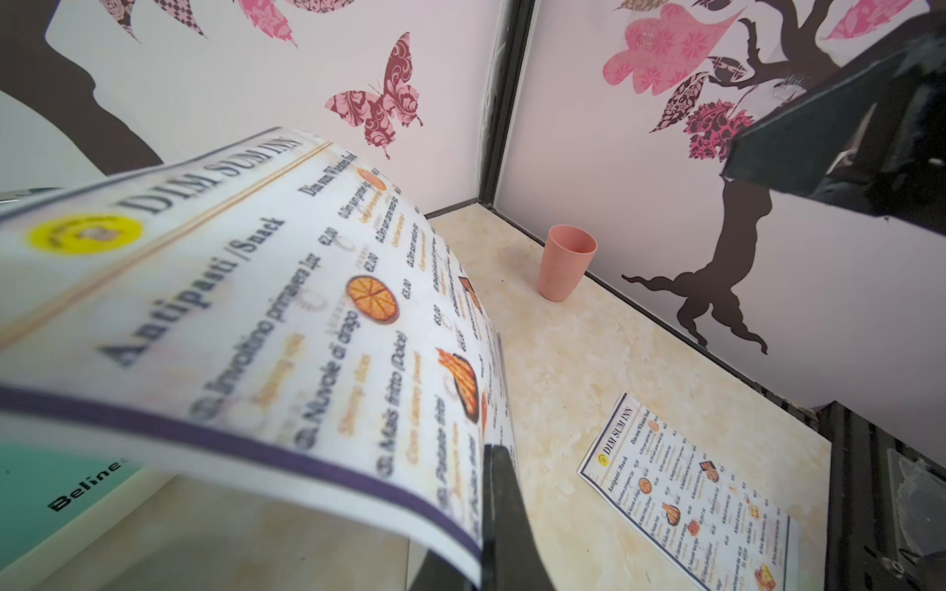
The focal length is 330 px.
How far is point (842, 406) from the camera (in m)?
0.502
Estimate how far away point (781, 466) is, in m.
0.415
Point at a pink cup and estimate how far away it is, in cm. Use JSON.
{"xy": [576, 241], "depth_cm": 54.7}
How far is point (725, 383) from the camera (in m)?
0.501
